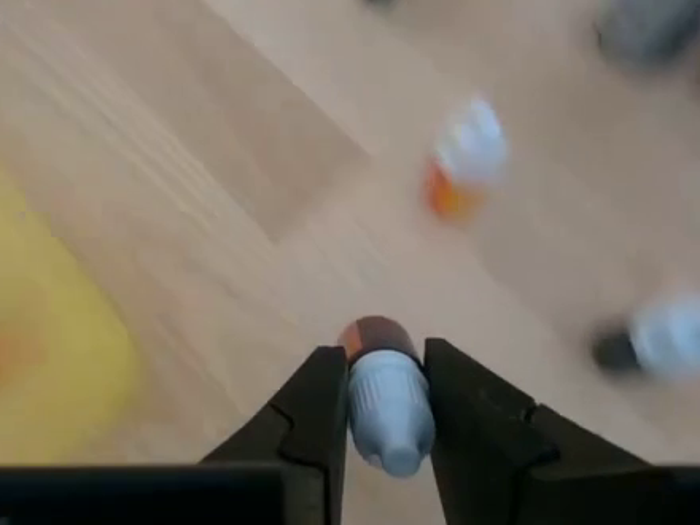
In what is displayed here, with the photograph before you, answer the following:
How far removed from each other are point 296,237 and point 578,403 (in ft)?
0.355

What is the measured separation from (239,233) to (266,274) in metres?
0.019

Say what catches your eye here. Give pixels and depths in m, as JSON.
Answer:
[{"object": "tiny brown bottle", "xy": [374, 336], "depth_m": 0.106}, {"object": "orange bottle", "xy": [462, 161], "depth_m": 0.150}]

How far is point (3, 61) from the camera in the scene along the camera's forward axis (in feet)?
0.682

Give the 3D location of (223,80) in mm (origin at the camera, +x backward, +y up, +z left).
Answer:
(-204, 73, 51)

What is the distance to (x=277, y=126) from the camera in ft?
0.648

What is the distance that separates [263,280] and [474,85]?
11.2 cm

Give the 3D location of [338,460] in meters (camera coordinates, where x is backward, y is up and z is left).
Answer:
(-0.065, -0.025, 0.002)

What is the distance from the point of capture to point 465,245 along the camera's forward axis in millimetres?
182

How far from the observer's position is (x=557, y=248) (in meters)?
0.181

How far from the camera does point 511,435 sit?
0.065m

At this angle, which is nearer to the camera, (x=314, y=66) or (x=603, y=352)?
(x=603, y=352)

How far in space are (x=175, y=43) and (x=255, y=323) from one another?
4.88 inches

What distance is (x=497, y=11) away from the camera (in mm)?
214

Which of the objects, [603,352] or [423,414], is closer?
[423,414]

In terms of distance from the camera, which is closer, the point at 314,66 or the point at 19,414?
the point at 19,414

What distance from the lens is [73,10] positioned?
0.216 meters

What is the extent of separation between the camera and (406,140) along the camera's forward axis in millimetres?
195
